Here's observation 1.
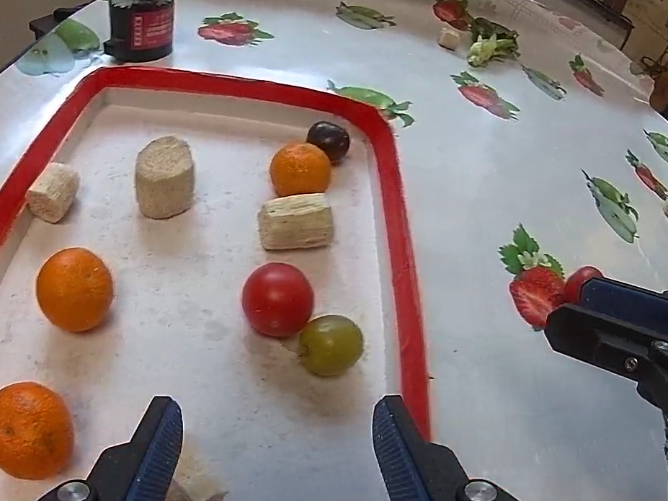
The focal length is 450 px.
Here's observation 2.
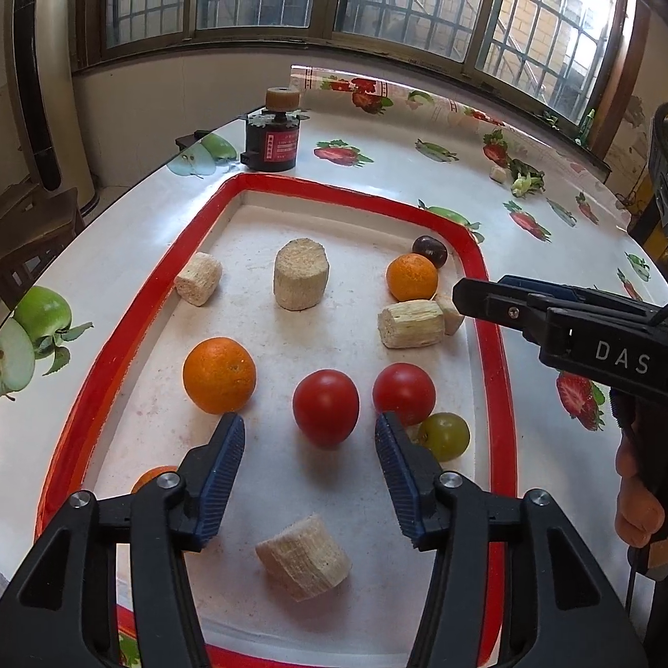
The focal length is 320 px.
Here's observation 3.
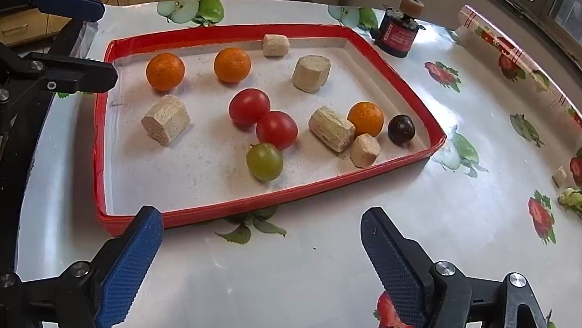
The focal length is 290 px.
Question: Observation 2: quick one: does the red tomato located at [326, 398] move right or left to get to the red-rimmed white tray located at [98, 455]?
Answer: left

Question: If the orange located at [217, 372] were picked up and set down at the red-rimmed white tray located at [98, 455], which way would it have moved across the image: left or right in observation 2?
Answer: left

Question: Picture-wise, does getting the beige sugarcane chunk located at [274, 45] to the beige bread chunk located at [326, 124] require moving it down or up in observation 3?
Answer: down

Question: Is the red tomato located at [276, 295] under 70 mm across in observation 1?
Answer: yes

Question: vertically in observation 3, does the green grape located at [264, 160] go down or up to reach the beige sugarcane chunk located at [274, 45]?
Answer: up

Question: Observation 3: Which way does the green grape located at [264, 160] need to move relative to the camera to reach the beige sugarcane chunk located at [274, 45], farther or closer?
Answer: farther

